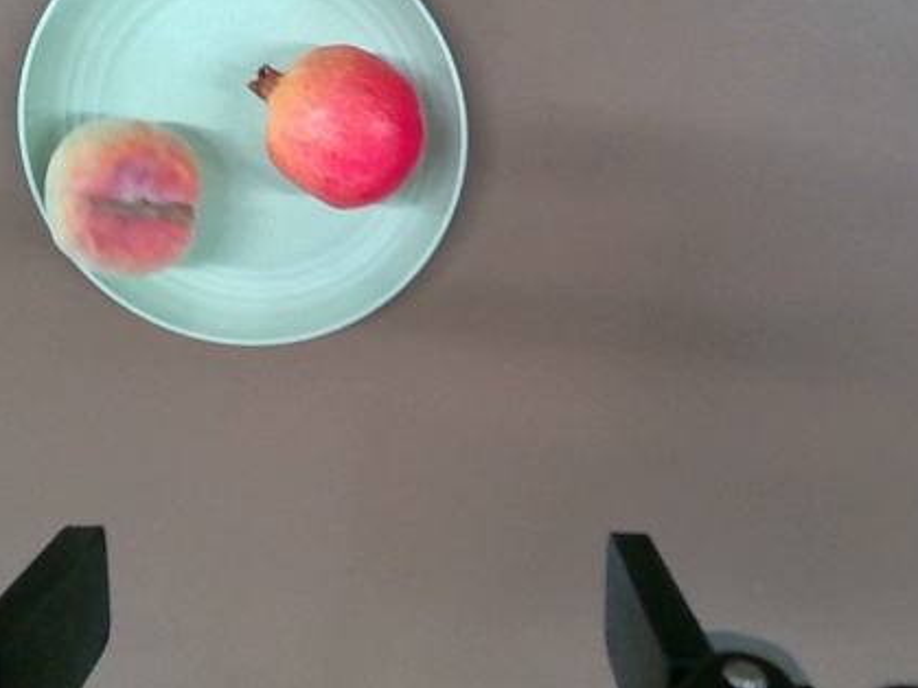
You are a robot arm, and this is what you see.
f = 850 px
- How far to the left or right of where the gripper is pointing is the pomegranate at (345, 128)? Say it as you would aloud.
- left twenty-two millimetres
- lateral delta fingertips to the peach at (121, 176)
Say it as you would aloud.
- left one hundred twenty-seven millimetres
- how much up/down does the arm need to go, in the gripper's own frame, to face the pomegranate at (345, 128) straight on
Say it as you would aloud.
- up eighty-four millimetres
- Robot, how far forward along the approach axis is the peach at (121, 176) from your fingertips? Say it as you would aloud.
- two hundred forty-one millimetres
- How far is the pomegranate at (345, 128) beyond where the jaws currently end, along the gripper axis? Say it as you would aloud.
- two hundred thirty-one millimetres
